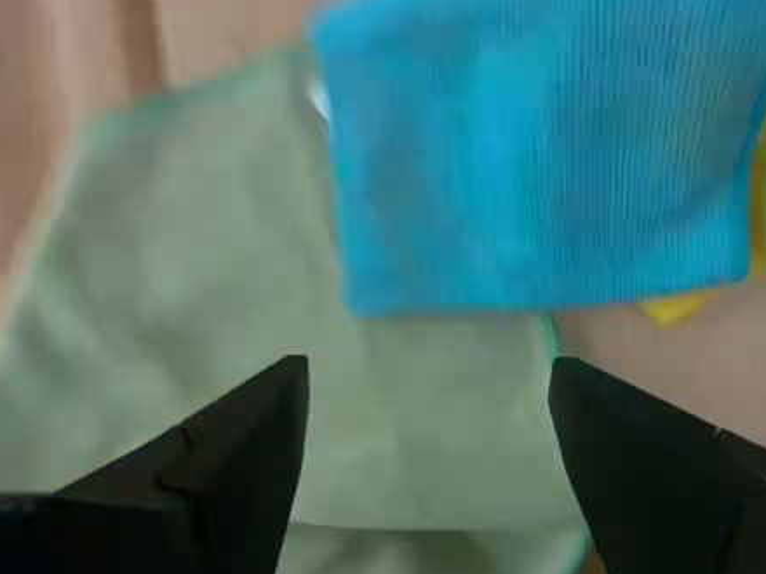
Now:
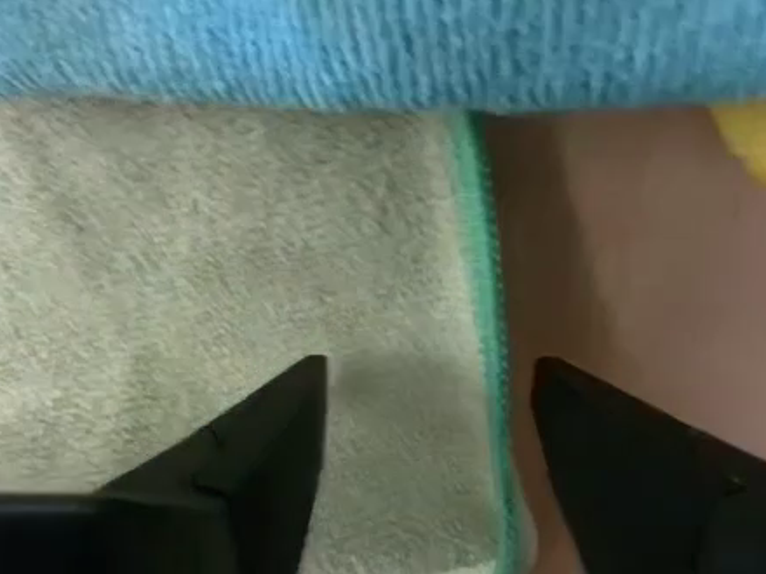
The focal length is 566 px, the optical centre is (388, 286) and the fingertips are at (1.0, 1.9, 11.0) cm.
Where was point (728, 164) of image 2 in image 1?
[648, 325]
